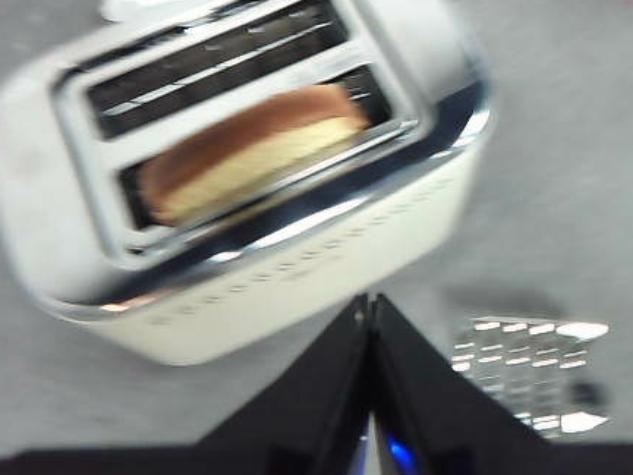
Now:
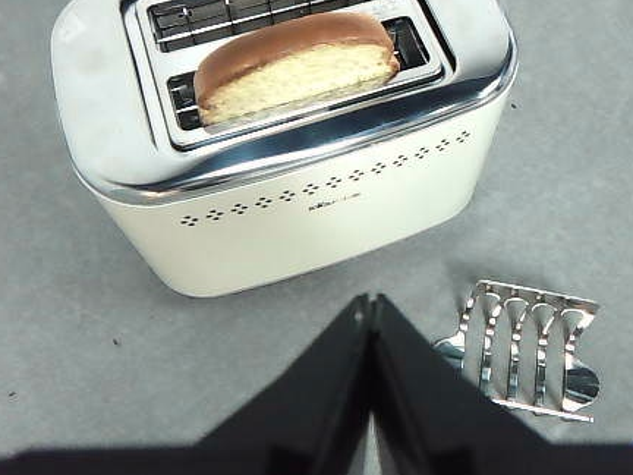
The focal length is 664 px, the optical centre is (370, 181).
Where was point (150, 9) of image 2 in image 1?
[85, 91]
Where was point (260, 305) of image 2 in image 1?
[252, 358]
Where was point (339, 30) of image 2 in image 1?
[292, 112]
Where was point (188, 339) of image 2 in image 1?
[182, 403]
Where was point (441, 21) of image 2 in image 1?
[405, 64]
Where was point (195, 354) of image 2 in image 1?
[192, 418]
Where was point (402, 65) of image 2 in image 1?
[368, 119]
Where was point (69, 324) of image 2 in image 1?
[58, 403]
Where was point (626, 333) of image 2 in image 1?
[629, 339]
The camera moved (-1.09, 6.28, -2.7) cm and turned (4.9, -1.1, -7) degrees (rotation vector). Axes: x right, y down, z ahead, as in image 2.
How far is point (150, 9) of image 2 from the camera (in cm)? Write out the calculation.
In image 1: (85, 91)
Lens distortion: small
Corrected for the turn = (85, 91) rotated by (-4.9, 1.1, 7) degrees = (112, 116)
Disparity in y = 116 - 9 = 107 px
Pixels from centre = 116 - 181 = -65 px
Depth = (focal length * move down - pixels from centre * move ahead) / disparity = (664 * 6.28 - (-65) * (-2.7)) / 107 = (4169.92 - 175.5) / 107 = 3994.42 / 107 = 37.3 cm
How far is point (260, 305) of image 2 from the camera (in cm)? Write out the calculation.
In image 1: (252, 358)
Lens distortion: small
Corrected for the turn = (252, 358) rotated by (-4.9, 1.1, 7) degrees = (238, 404)
Disparity in y = 404 - 305 = 99 px
Pixels from centre = 404 - 181 = 223 px
Depth = (focal length * move down - pixels from centre * move ahead) / disparity = (664 * 6.28 - 223 * (-2.7)) / 99 = (4169.92 - (-602.1)) / 99 = 4772.02 / 99 = 48.2 cm
